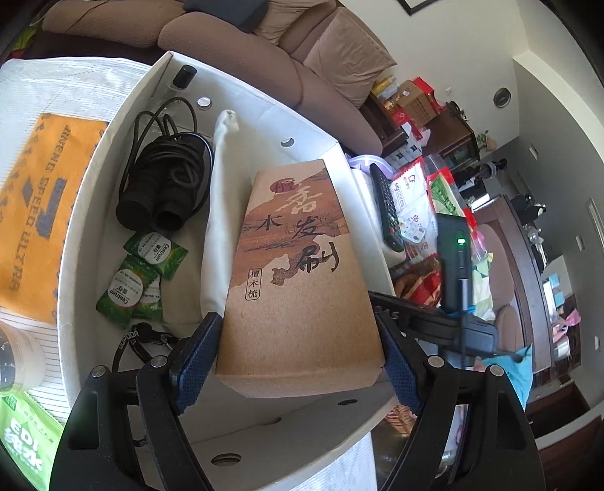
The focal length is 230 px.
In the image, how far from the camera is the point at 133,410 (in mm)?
114

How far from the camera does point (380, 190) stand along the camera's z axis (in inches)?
14.30

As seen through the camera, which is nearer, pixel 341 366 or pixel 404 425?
pixel 341 366

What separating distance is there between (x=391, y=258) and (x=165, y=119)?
0.38 meters

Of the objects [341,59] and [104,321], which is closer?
[104,321]

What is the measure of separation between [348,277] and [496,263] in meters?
1.70

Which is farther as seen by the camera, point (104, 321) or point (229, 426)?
point (229, 426)

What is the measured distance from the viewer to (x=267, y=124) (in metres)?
0.31

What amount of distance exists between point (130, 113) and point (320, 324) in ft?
0.64

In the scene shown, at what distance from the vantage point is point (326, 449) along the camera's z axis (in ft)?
0.37

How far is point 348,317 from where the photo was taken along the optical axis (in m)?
0.10

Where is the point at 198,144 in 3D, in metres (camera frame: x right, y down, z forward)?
(-0.096, -0.104, 0.196)

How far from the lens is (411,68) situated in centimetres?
135.5

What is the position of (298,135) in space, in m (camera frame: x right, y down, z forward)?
(0.002, -0.185, 0.339)

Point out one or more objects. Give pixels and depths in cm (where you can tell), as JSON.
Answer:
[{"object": "cork-brown box", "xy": [298, 272], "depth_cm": 12.7}, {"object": "white bin", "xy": [87, 211]}]

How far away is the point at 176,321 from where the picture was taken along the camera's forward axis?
176 millimetres

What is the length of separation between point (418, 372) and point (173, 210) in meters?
0.18

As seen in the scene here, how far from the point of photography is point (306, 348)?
0.310 ft
